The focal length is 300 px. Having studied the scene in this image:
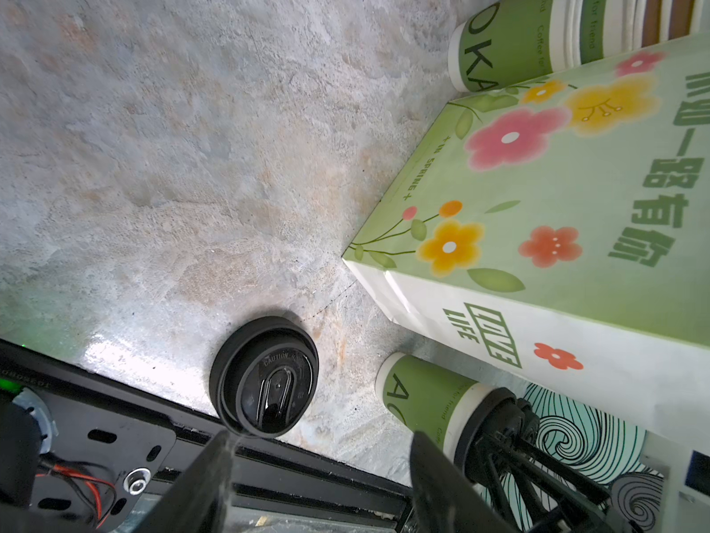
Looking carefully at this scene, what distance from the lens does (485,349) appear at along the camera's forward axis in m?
0.25

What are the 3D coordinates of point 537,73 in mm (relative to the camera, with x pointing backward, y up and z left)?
(-282, 156, -156)

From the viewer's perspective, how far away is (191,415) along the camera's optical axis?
20.9cm

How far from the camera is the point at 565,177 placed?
0.20 meters

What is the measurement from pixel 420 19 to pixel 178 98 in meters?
0.24

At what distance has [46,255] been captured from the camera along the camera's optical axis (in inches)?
5.50

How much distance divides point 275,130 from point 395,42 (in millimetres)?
145

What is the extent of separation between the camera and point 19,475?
123 mm

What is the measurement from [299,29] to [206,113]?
0.09 metres

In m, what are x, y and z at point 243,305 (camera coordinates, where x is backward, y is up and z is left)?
(-0.222, -0.029, 0.087)

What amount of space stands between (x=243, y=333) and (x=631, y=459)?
86.5 centimetres

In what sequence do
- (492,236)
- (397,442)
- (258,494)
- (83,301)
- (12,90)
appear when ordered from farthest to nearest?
1. (397,442)
2. (258,494)
3. (492,236)
4. (83,301)
5. (12,90)

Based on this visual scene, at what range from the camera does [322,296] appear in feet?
0.90

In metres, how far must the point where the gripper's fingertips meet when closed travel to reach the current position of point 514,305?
0.14

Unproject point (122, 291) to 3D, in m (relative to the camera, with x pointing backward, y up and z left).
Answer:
(-0.166, -0.014, 0.141)

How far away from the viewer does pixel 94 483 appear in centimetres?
15.7

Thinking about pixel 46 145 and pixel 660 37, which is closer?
pixel 46 145

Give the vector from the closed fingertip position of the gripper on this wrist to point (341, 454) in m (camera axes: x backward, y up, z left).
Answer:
(-0.244, -0.148, 0.006)

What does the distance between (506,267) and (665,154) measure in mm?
97

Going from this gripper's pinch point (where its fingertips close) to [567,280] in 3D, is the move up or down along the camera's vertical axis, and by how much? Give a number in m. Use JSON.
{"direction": "up", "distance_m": 0.045}

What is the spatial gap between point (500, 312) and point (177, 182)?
0.703 feet

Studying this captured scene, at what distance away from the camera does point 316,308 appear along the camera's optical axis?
0.894 feet

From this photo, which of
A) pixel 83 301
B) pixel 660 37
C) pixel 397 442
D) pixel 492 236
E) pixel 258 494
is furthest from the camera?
pixel 397 442

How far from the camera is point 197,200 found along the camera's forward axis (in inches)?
7.32

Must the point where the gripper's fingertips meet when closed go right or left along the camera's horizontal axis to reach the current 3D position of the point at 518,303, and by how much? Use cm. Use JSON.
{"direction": "right", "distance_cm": 10.0}

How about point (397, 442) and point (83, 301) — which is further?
point (397, 442)

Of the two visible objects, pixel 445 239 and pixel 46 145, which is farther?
pixel 445 239
